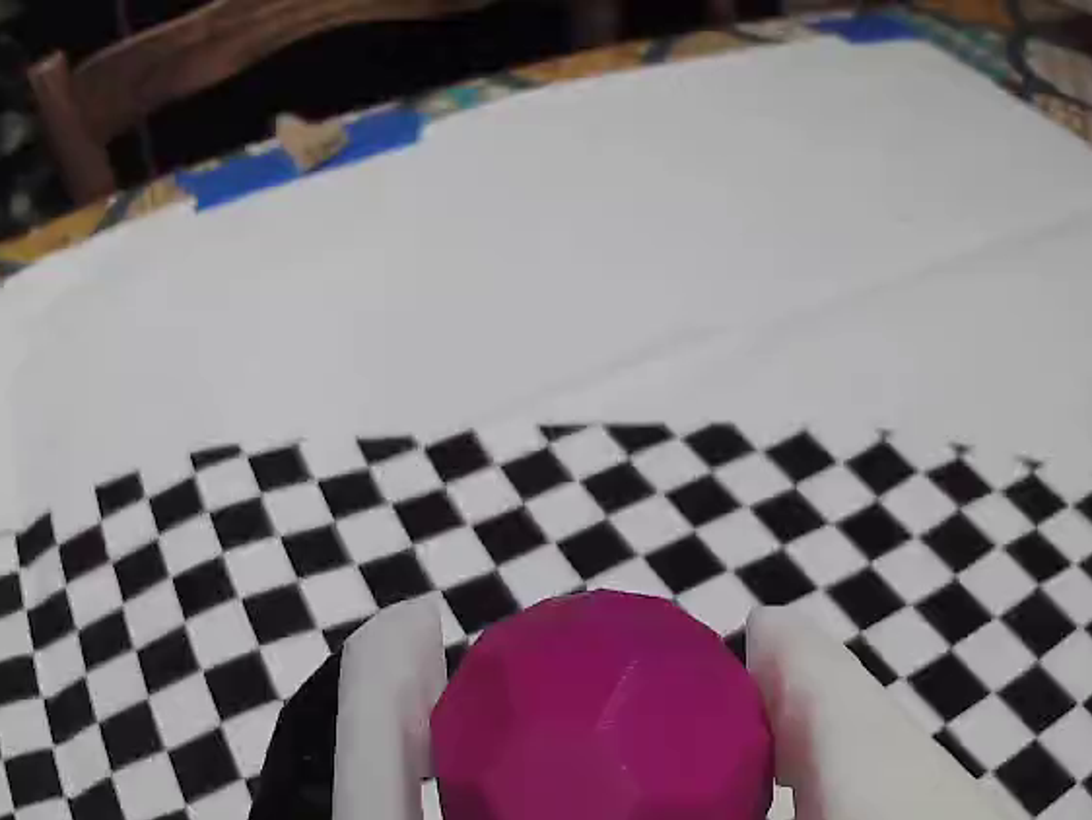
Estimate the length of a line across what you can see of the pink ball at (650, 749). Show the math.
Actual size ≈ 3.3 cm
Opposite edges: (440, 787), (769, 728)
Apparent size = √((769 − 440)² + (787 − 728)²) = 334 px
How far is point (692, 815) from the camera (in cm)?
9.2
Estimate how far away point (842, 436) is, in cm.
37.2
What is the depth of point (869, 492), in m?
0.351
